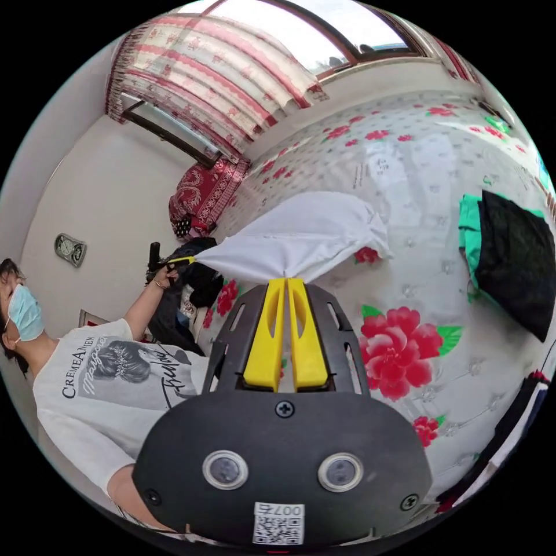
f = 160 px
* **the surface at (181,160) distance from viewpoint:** 163.4 cm.
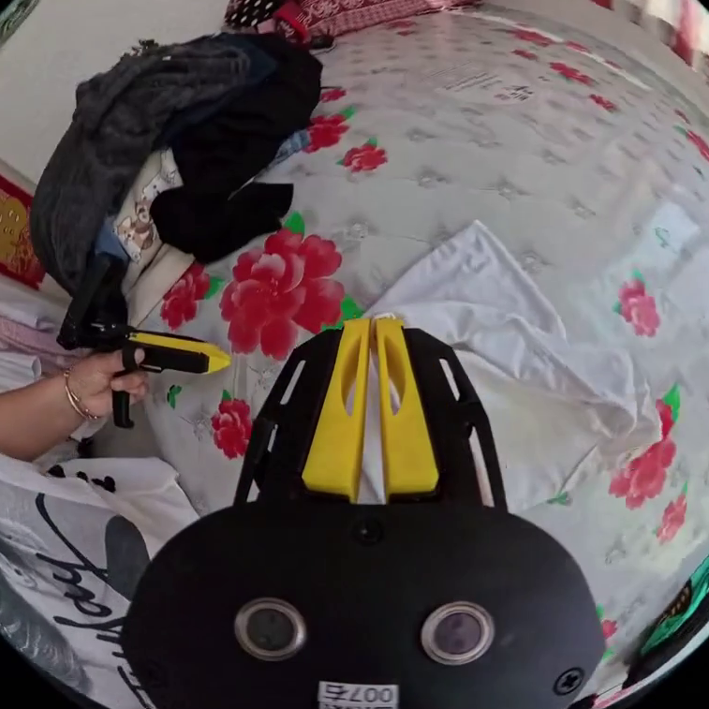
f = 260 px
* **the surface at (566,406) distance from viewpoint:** 23.1 cm.
